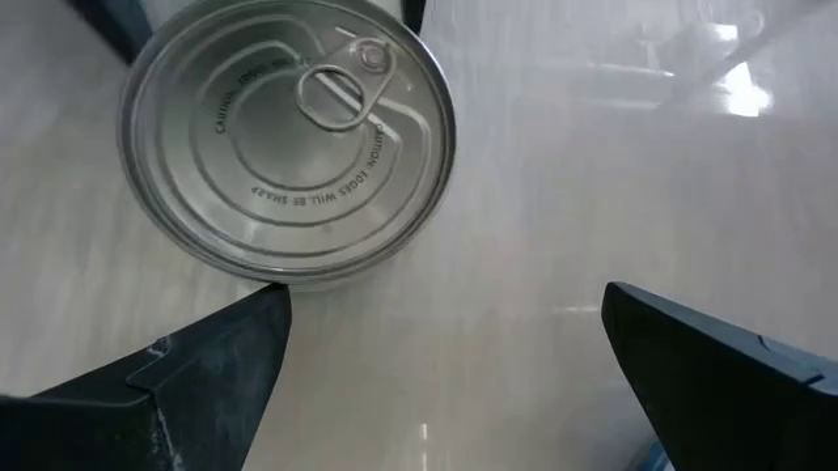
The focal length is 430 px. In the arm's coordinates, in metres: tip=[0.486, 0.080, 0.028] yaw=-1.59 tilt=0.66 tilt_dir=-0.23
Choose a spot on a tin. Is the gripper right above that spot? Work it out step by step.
Tin: pixel (290, 138)
Going straight down, the gripper lands at: (434, 319)
Gap right in the image ≈ -0.046 m
Gap up in the image ≈ 0.044 m
Image right, in the arm's axes = (cos(yaw), sin(yaw)) = (cos(-1.59), sin(-1.59)) = (-0.019, -1.000)
Image up, in the arm's axes = (-sin(yaw), cos(yaw)) = (1.000, -0.019)
Move = gap right × image right + gap up × image up = -0.046 × (-0.019, -1.000) + 0.044 × (1.000, -0.019) = (0.045, 0.045) m
New position = tip + move = (0.486, 0.080) + (0.045, 0.045) = (0.531, 0.125) m
Length of the move = √(0.045² + 0.045²) = 0.064 m
Lined up (within 0.02 m)? 0.064 ≥ 0.02, so no
